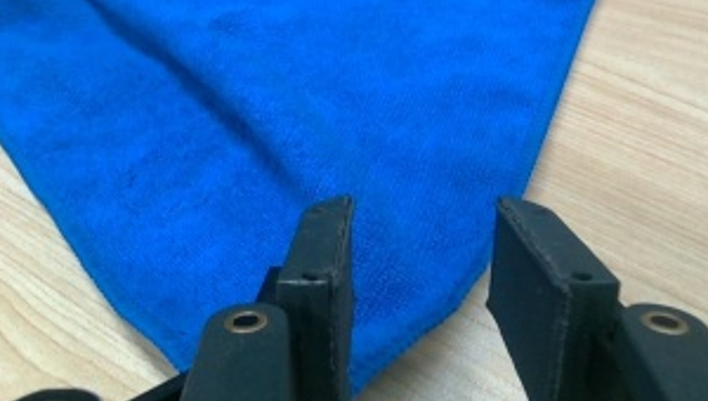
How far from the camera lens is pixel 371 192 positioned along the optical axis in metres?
0.179

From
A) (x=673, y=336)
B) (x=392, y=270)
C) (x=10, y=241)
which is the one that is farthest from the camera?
(x=10, y=241)

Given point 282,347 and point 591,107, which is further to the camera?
point 591,107

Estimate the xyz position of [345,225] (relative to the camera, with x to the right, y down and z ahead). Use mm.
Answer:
(-1, 4, 93)

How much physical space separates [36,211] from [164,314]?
0.238ft

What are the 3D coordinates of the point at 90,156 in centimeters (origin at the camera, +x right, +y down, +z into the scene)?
(-10.2, -1.7, 20.4)

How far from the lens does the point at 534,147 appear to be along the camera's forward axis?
0.612ft

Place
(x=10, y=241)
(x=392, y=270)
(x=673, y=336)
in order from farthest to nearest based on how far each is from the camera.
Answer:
(x=10, y=241), (x=392, y=270), (x=673, y=336)

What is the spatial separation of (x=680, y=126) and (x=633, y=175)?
0.033m

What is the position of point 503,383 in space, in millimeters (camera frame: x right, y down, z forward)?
(42, 51, 141)

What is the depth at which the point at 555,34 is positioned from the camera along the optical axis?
222mm

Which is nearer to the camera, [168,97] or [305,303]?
[305,303]

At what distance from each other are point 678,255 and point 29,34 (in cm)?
29.7

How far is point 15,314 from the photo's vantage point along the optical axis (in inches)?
6.67

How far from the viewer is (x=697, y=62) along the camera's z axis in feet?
0.678

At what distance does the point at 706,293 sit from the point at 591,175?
0.053 metres

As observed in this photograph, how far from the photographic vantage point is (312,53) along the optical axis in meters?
0.227

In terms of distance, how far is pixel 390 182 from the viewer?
7.22 inches

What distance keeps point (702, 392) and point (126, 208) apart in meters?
0.180

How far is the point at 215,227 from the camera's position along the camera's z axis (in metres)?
0.180

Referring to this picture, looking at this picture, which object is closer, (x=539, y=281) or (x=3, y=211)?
(x=539, y=281)

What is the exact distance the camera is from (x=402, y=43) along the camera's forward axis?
22.7cm

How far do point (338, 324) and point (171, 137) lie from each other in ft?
0.502
